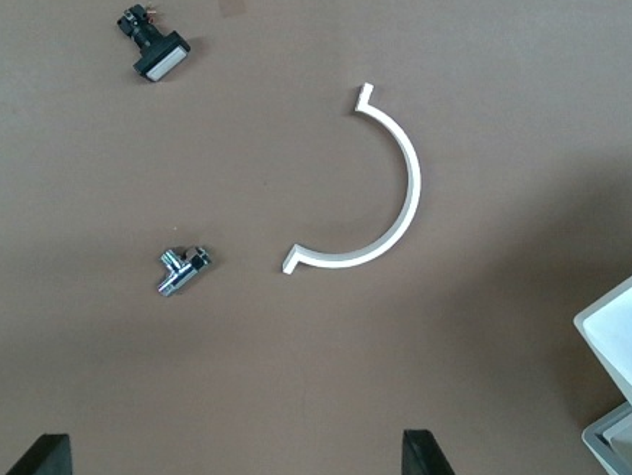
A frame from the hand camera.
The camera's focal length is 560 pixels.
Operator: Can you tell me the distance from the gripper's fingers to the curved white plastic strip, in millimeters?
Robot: 385 mm
